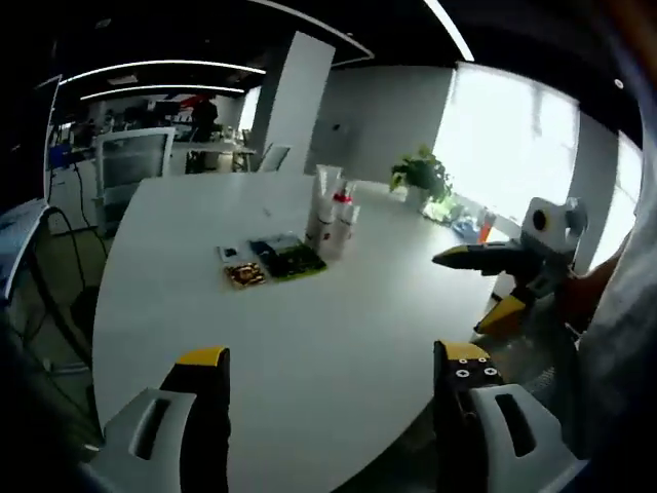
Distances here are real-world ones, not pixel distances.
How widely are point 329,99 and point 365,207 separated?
11.060 feet

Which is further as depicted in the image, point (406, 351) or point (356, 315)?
point (356, 315)

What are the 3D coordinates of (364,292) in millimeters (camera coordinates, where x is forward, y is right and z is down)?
(385, 58, 82)

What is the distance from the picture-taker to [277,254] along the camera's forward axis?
0.421m

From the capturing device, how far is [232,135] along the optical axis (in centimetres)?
434.7

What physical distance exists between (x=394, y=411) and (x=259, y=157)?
297.3 cm

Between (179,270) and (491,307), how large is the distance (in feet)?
2.213

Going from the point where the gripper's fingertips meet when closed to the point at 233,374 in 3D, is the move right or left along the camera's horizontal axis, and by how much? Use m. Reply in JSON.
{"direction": "left", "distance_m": 0.107}

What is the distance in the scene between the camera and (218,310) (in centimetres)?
26.5

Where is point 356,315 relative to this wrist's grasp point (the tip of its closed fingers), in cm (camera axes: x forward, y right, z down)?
(20.2, 4.0, 5.7)

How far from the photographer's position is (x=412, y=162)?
3.687ft

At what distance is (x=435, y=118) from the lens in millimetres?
2159

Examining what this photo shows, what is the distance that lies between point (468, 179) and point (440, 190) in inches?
56.60

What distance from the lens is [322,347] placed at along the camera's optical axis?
26.0 cm

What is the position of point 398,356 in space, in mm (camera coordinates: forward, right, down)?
(266, 92, 153)

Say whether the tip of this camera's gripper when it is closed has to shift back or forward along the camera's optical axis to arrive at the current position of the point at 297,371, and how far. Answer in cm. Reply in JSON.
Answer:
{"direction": "forward", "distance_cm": 9.6}

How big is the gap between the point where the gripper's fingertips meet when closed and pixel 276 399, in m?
0.136

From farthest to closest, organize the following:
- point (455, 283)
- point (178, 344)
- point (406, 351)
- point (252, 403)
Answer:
point (455, 283), point (406, 351), point (178, 344), point (252, 403)

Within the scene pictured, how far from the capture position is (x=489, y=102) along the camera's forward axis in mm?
1636

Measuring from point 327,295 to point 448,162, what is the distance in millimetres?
2605

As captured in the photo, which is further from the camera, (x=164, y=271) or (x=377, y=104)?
(x=377, y=104)

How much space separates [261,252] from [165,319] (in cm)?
23.3

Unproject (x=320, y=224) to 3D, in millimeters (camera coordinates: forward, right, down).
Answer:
(422, -23, -43)

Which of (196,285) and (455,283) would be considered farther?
(455,283)

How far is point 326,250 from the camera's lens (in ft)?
1.469

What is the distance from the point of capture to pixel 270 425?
5.99 inches

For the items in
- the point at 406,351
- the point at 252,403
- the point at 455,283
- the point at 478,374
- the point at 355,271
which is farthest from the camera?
the point at 455,283
